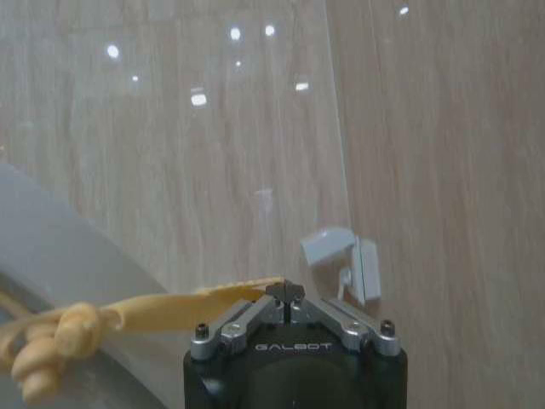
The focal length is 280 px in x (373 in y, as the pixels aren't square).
depth at the point at (54, 170): 67.0 cm.
depth at the point at (231, 246): 67.8 cm.
depth at the point at (109, 42): 69.0 cm.
depth at the point at (219, 167): 68.6 cm.
depth at the point at (111, 82): 68.7 cm.
depth at the point at (260, 171): 68.8 cm.
